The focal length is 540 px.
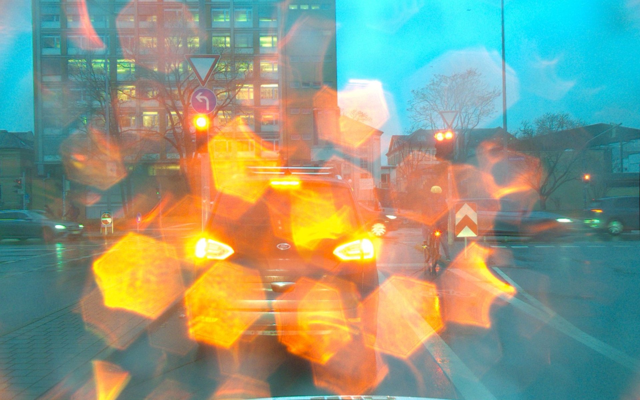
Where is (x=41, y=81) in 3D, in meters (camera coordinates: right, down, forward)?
(-40.37, -15.66, 76.56)

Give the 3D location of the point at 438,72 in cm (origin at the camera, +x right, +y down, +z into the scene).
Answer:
(324, -339, 1539)

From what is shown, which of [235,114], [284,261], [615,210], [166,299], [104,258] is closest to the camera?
[284,261]

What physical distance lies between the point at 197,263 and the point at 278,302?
752mm

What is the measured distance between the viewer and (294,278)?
15.3ft

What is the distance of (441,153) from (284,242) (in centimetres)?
849

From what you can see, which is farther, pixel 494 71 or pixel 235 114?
pixel 494 71

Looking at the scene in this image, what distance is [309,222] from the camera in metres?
4.75

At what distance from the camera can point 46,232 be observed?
82.1ft

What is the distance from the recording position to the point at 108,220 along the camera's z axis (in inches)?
1117

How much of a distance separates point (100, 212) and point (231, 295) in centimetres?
2599

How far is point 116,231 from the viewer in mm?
28505

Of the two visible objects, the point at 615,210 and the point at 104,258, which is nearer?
the point at 615,210

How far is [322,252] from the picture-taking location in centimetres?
472

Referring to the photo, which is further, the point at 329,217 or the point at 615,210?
the point at 615,210

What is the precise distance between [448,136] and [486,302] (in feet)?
12.2

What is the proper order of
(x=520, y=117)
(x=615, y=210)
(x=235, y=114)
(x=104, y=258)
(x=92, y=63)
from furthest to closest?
1. (x=104, y=258)
2. (x=615, y=210)
3. (x=520, y=117)
4. (x=235, y=114)
5. (x=92, y=63)

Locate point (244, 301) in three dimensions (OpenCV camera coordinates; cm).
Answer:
(-70, 86, 463)

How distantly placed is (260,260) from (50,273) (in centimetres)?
2606

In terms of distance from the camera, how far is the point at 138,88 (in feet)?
39.8

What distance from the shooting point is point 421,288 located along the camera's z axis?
12.5 metres

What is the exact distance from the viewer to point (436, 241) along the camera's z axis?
12.5m

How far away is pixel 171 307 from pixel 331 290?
3.13 meters
